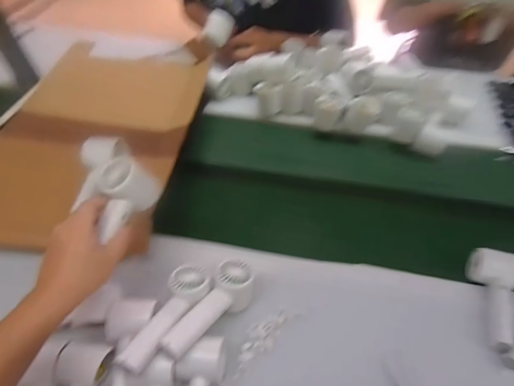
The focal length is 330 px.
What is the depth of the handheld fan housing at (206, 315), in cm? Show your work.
Edge pixels: (249, 266), (174, 360)
True span ~ 16.5 cm
Span in pixels = sqrt((249 - 174)**2 + (360 - 266)**2) = 120 px
Distance from the camera = focal length * true span / span in pixels = 330 * 16.5 / 120 = 45.4 cm
